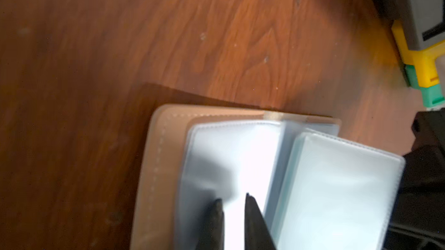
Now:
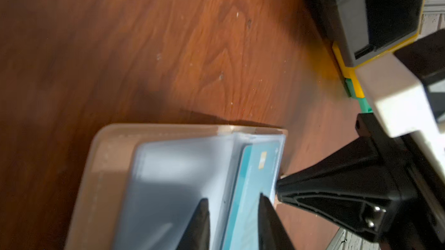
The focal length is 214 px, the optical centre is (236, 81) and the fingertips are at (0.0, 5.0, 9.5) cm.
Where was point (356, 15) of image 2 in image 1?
out of view
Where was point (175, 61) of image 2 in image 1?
[220, 41]
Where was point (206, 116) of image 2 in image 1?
[250, 101]
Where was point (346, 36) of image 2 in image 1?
[413, 12]
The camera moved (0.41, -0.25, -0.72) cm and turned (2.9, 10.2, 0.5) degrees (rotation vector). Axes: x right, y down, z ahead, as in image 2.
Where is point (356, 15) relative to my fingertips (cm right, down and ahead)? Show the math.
Match in image 1: out of view, so can't triangulate
Depth ≈ 16.9 cm
Right of the camera ≈ 9.5 cm
Down from the camera ≈ -4.9 cm
Offset = (right, down, depth) − fingertips = (9.5, -4.9, 16.9) − (0.0, 5.0, 9.5) = (9.5, -9.9, 7.4) cm
Between the fingers? no
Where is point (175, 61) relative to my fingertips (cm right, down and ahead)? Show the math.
Match in image 1: (220, 41)
Lens distortion: small, but non-square pixels can throw off triangulation
Depth ≈ 9.2 cm
Right of the camera = (x − centre x) × depth ÷ focal length = (175 − 236) × 9.2 ÷ 214 = -2.6 cm
Down from the camera = (y − centre y) × depth ÷ focal length = (61 − 81) × 9.2 ÷ 214 = -0.9 cm
Offset = (right, down, depth) − fingertips = (-2.6, -0.9, 9.2) − (0.0, 5.0, 9.5) = (-2.6, -5.9, -0.3) cm
Between the fingers? no
